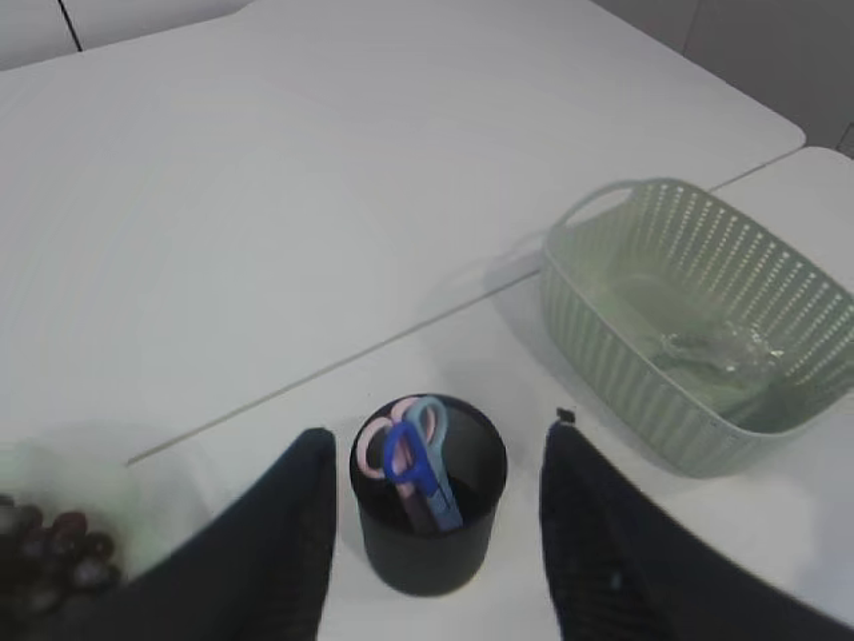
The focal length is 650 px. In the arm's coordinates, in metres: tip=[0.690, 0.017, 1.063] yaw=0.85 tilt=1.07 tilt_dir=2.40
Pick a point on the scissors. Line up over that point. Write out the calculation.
Scissors: at (420, 464)
Where the gripper would land: below the picture
Offset right in the picture ≈ -0.002 m
Offset up in the picture ≈ 0.105 m
Picture right, in the arm's axes = (cos(yaw), sin(yaw)) = (cos(0.85), sin(0.85)) = (0.660, 0.751)
Picture up, in the arm's axes = (-sin(yaw), cos(yaw)) = (-0.751, 0.660)
Move = offset right × picture right + offset up × picture up = -0.002 × (0.660, 0.751) + 0.105 × (-0.751, 0.660) = (-0.080, 0.068) m
Goal = tip + move = (0.690, 0.017) + (-0.080, 0.068) = (0.610, 0.085) m
Length of the move = √((-0.080)² + 0.068²) = 0.105 m
Lined up already (within 0.02 m)? 0.105 ≥ 0.02, so no
